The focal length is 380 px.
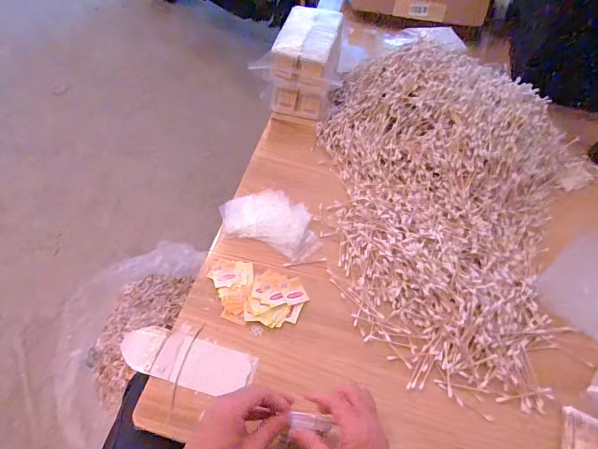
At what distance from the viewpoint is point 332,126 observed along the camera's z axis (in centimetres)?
79.8

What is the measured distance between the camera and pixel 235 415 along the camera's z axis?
1.277 ft

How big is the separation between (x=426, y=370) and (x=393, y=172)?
0.359 metres

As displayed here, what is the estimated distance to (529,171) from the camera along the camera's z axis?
0.700m

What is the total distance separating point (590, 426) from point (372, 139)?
53.0 cm

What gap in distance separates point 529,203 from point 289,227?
42.1cm

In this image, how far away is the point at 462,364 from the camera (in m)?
0.527

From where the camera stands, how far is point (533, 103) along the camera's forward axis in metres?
0.752

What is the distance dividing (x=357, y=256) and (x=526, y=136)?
1.240 ft

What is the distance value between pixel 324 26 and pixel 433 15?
448 millimetres

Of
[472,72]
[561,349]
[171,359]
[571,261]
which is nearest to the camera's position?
[171,359]

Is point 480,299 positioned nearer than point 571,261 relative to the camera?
Yes

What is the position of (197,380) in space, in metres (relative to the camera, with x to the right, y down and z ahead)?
(-0.135, 0.205, 0.495)

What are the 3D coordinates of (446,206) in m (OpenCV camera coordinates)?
(0.248, -0.030, 0.666)

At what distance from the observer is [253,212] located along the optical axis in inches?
25.45

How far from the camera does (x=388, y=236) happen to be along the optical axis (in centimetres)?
62.4

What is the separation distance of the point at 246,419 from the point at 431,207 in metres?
0.450

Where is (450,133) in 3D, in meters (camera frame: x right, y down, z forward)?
(0.273, -0.165, 0.713)

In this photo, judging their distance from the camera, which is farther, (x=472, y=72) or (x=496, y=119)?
(x=472, y=72)

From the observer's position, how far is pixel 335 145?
77.5 centimetres

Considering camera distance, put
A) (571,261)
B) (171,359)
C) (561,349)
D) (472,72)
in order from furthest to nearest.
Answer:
(472,72) → (571,261) → (561,349) → (171,359)

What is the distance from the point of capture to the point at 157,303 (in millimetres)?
993
